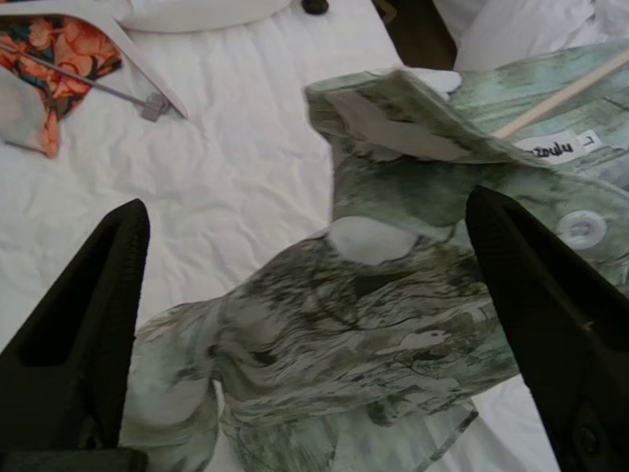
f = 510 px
Which is the more faraway one, point (374, 50) or point (24, 179)? -> point (374, 50)
distance from camera to point (276, 229), in centimetres? -> roughly 81.3 centimetres
Give me the difference in range between point (326, 12) and point (422, 451), the first being farther. Use centimetres. -> roughly 43.2 centimetres
Taking 40 centimetres as the threshold, is point (223, 157) beyond it from the camera? (yes/no) -> yes
From where this photo was taken, how far away is point (378, 446), in centimetres? -> roughly 67.2 centimetres
